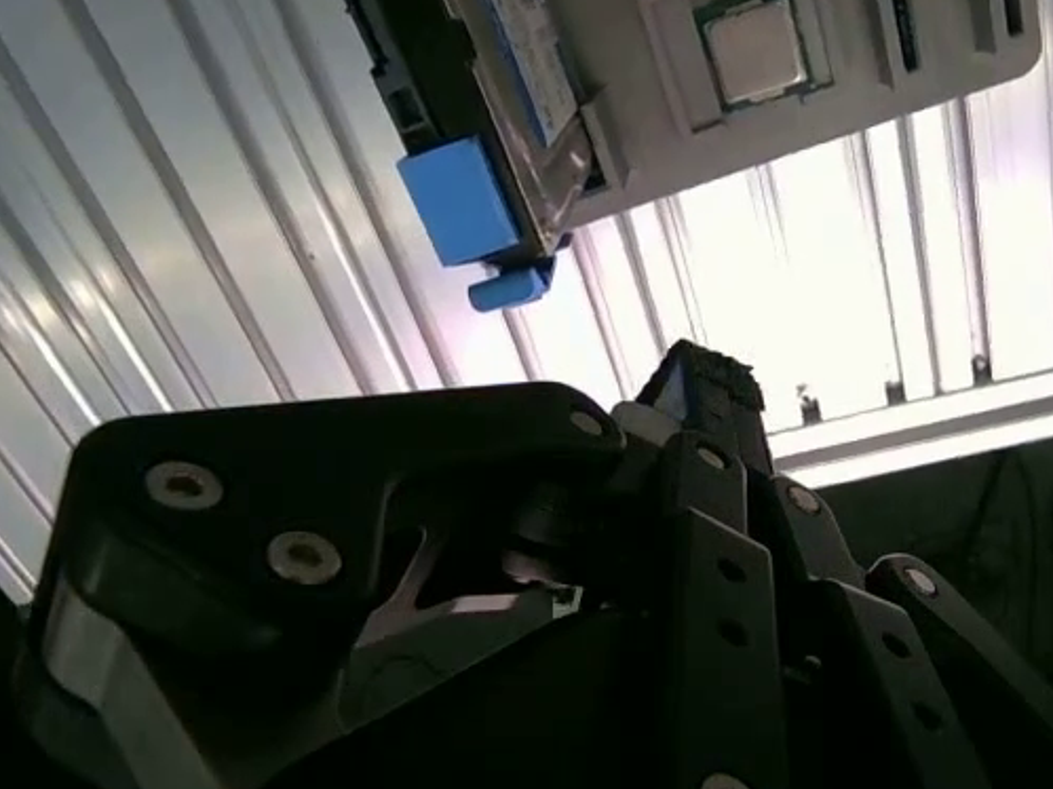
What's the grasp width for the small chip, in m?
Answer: 0.031m
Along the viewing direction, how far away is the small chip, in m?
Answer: 0.303m
